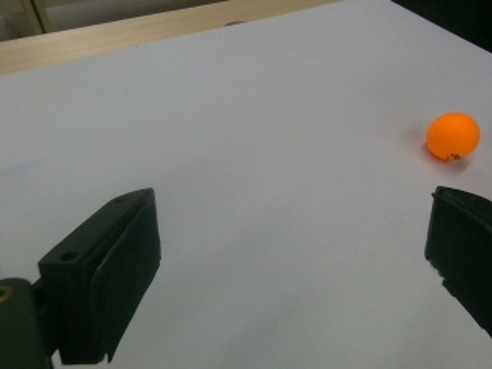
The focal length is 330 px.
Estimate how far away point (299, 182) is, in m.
0.250
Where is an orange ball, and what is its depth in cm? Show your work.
Location: (452, 131)
Opposite edges: (452, 113), (452, 159)
Size in the image = 159 - 113 = 46 px
Actual size ≈ 3.7 cm
Distance = focal length * actual size / size in the image = 330 * 3.7 / 46 = 26.5 cm
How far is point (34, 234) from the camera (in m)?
0.195
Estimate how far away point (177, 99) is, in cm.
29.3
